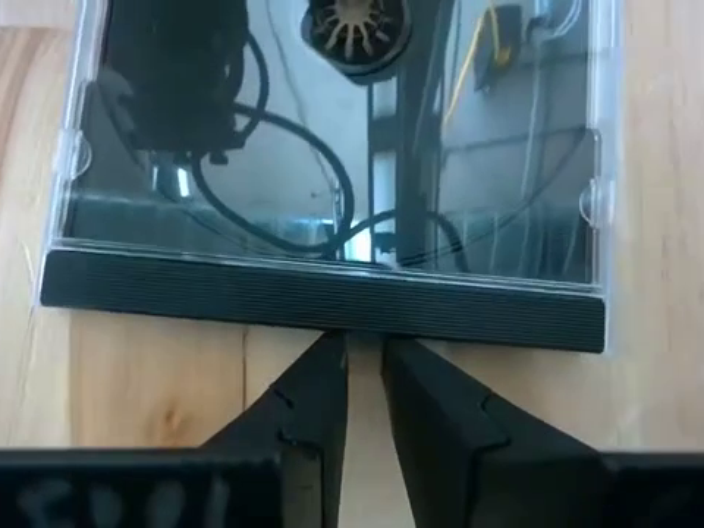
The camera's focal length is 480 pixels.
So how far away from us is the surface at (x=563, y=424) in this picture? I'd estimate 10.2 cm.
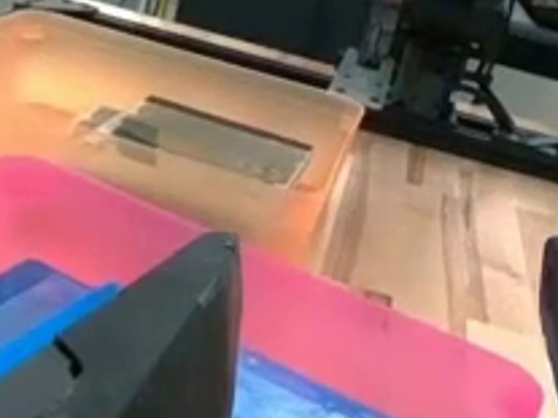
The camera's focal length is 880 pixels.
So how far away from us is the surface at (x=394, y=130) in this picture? I'd estimate 69.6 cm.
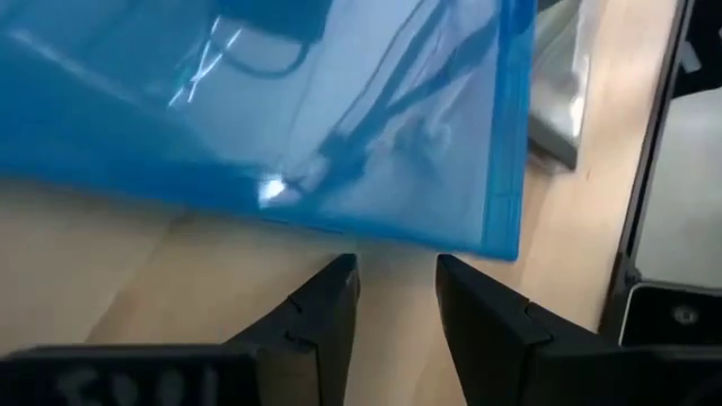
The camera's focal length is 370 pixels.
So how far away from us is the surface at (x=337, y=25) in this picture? I'd estimate 12.7 cm.
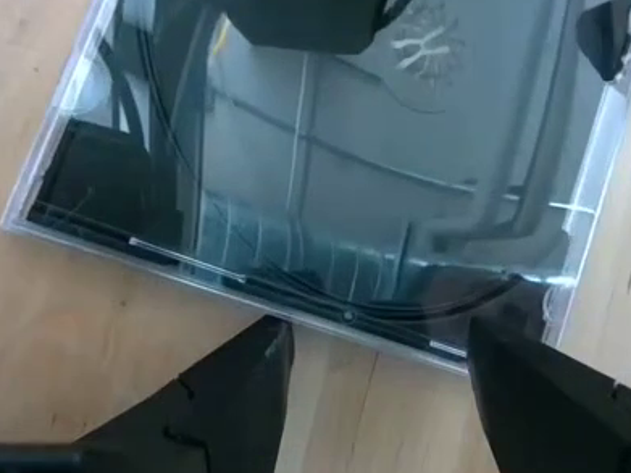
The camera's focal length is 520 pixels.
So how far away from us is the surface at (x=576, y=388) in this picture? I'd estimate 7.1 cm.
